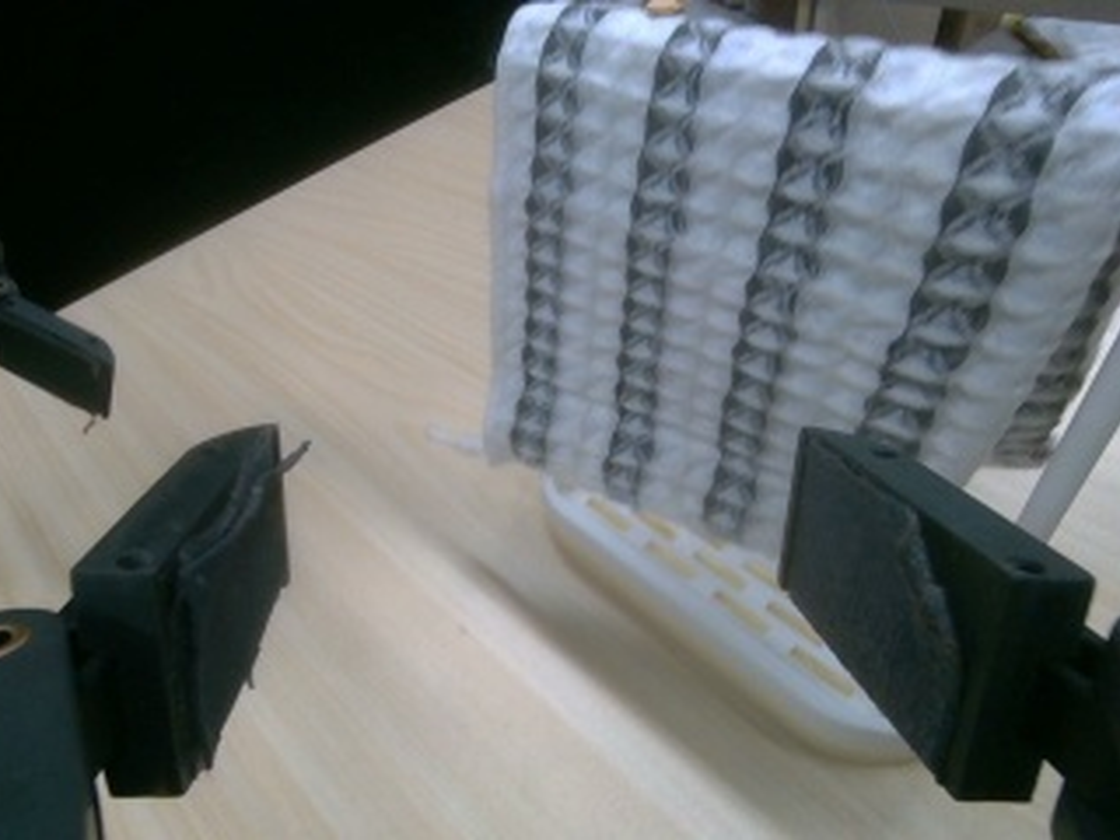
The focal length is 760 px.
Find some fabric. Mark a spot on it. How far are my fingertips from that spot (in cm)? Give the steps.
Where the fingertips would meet: at (523, 478), depth ≈ 11.2 cm
Fabric: at (817, 222), depth ≈ 15.8 cm
Ahead = object depth - fingertip depth = 15.8 - 11.2 = 4.6 cm
Right of the fingertips ≈ 6.5 cm
Down from the fingertips ≈ -5.0 cm
Straight-line distance = √(ahead² + right² + down²) = √(4.6² + 6.5² + (-5.0)²) = 9.4 cm
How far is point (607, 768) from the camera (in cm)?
25.0
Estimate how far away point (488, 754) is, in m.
0.259
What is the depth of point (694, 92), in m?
0.165
